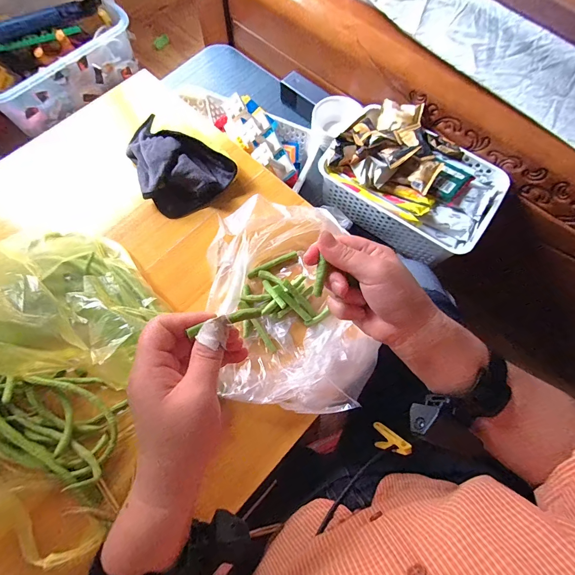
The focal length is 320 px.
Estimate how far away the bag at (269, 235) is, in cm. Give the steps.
Edge pixels: (297, 206), (297, 413)
Real size ≈ 26.0 cm
Size in the image = 413 − 206 = 207 px
Distance = focal length × real size / size in the image = 320 × 26.0 / 207 = 40.2 cm
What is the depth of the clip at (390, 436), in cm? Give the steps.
Edge pixels: (373, 424), (412, 452)
Real size ≈ 6.1 cm
Size in the image = √((412 − 373)² + (452 − 424)²) = 48 px
Distance = focal length × real size / size in the image = 320 × 6.1 / 48 = 40.7 cm
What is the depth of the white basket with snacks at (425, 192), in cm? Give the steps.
Edge pixels: (335, 135), (478, 242)
Real size ≈ 34.7 cm
Size in the image = √((478 − 335)² + (242 − 135)²) = 179 px
Distance = focal length × real size / size in the image = 320 × 34.7 / 179 = 62.0 cm
